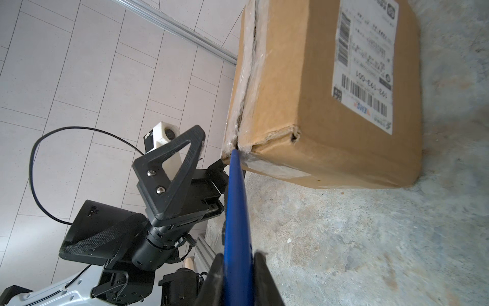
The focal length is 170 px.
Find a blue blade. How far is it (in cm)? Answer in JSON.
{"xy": [238, 256], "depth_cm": 7.6}
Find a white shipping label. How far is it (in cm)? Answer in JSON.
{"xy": [367, 20], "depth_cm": 13.3}
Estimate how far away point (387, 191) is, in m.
0.18
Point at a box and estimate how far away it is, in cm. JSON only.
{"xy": [323, 126], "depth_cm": 9.7}
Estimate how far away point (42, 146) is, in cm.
52.9
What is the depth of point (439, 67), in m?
0.17
